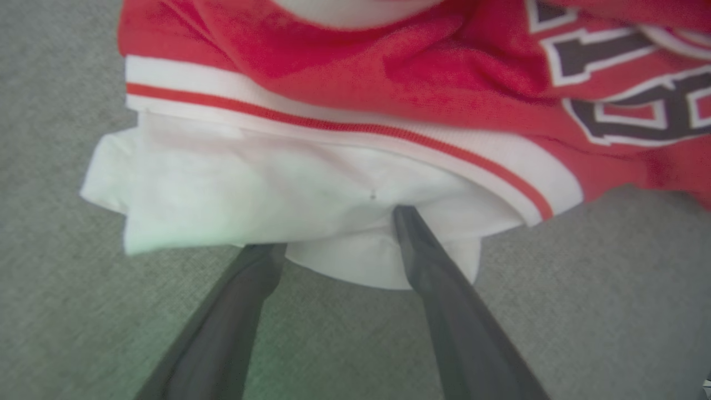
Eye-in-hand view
the surface at 650,313 observed depth - 101 millimetres
est. distance the surface at 615,364 to the surface at 629,354 - 8 millimetres
further back: the surface at 228,306 or the surface at 637,358 - the surface at 637,358
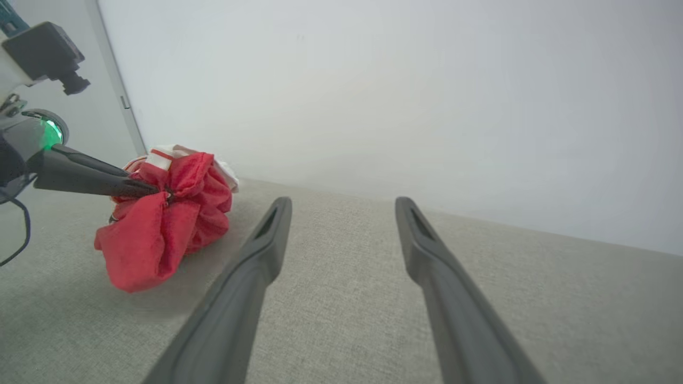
the garment @ 165,224 observed depth - 231 millimetres
est. distance the garment @ 165,224 to the surface at 115,181 - 61 millimetres
further back: the surface at 515,235 or the pale wall @ 373,80 - the pale wall @ 373,80
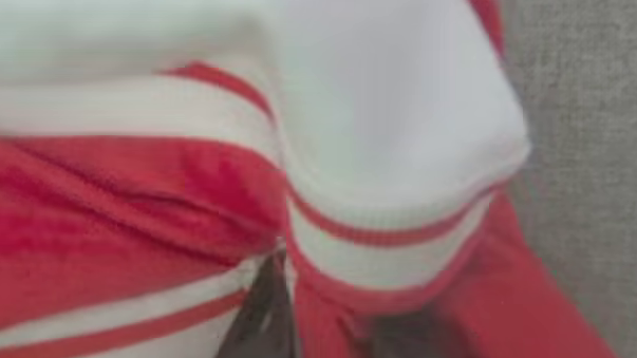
the surface at 630,318 observed depth - 88 millimetres
est. distance the surface at 616,332 to the surface at 632,60 - 49 millimetres
